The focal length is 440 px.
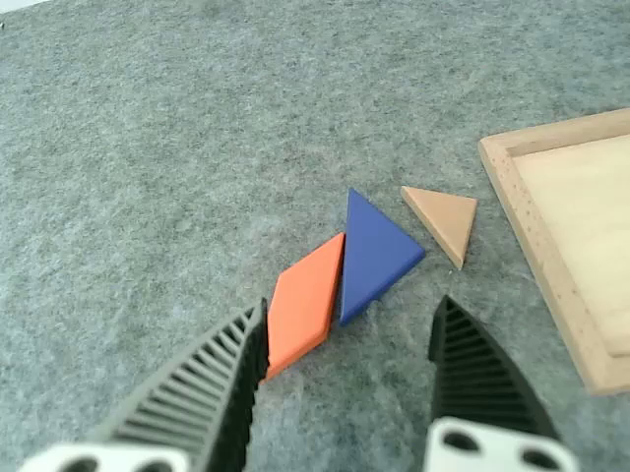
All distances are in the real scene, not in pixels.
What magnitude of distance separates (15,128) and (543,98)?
12.23 inches

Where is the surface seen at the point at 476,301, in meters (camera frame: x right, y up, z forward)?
(0.066, -0.027, 0.181)

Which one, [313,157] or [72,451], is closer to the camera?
[72,451]

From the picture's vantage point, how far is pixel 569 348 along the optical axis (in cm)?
16.7

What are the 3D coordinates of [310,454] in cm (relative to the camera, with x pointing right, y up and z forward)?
(-0.1, -8.0, 16.3)

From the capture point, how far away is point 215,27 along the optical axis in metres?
0.301

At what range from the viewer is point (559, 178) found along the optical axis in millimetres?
201

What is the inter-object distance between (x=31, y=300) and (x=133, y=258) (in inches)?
2.03

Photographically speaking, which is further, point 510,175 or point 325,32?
point 325,32

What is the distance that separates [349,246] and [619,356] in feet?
0.350

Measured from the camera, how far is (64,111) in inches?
11.12

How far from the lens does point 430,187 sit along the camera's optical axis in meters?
0.212

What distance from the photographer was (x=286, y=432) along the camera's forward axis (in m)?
0.168

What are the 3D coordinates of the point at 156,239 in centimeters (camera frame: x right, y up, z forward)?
(-7.8, -0.2, 22.1)

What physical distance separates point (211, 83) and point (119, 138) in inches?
2.51

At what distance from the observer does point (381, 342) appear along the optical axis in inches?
7.03

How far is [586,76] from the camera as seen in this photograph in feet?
0.751

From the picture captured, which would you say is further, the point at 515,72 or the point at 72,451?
the point at 515,72

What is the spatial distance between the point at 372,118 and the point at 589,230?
116 millimetres

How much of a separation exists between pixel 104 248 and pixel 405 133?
0.163m

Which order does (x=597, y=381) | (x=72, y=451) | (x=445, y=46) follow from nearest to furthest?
(x=72, y=451) < (x=597, y=381) < (x=445, y=46)

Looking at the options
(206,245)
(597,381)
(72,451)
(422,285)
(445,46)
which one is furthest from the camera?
(445,46)

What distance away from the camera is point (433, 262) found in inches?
7.57
